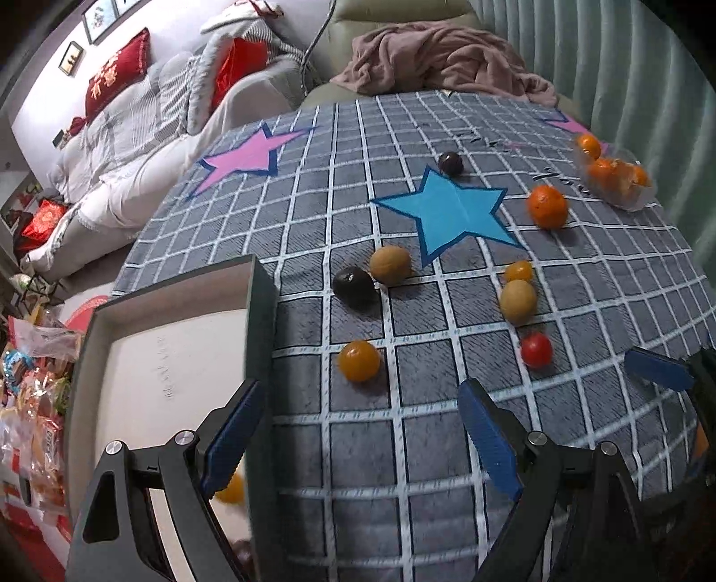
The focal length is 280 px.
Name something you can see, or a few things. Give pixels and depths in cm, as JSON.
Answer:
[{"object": "yellow tomato", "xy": [358, 360], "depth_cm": 14.3}, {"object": "tray", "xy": [262, 313], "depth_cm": 16.7}]

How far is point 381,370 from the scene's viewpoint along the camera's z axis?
0.508ft

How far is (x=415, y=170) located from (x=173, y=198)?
349mm

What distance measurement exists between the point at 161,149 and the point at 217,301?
3.993 ft

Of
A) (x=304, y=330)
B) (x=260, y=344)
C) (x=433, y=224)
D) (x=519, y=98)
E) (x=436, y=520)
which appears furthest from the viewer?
(x=519, y=98)

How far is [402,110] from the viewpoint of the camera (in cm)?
36.9

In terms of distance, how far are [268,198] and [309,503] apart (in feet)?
0.912

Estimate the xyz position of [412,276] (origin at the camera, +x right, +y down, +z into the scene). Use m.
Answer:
(0.035, -0.020, 0.187)

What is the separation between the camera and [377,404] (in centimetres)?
14.4

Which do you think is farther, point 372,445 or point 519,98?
point 519,98

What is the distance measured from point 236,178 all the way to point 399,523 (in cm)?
39.6

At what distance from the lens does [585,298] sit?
0.154m

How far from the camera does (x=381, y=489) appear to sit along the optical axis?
11.9 centimetres

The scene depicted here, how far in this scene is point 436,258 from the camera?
192mm

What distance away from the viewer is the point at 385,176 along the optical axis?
258mm

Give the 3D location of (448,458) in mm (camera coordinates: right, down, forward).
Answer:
(45, 79, 122)

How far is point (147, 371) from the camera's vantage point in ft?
0.563

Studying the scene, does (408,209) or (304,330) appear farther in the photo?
(408,209)
